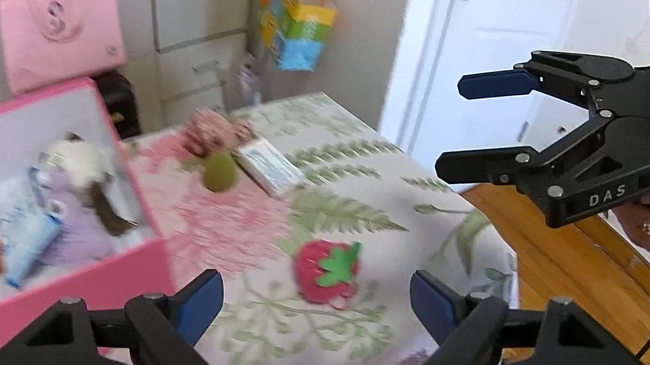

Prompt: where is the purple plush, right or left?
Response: Left

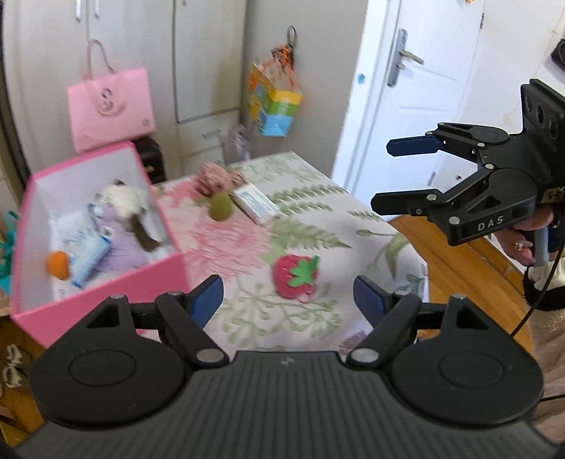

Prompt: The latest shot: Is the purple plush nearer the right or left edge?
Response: Left

